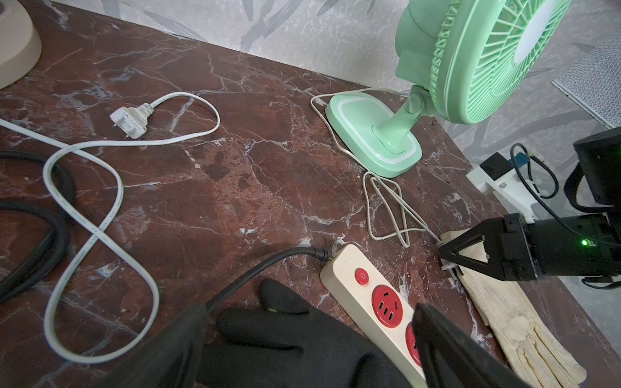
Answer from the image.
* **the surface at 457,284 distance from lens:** 0.321 m
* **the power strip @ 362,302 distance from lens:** 0.211 m
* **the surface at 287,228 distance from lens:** 0.254 m
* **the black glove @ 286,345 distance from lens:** 0.177 m
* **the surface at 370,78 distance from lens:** 0.608 m
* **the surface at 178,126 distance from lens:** 0.266 m
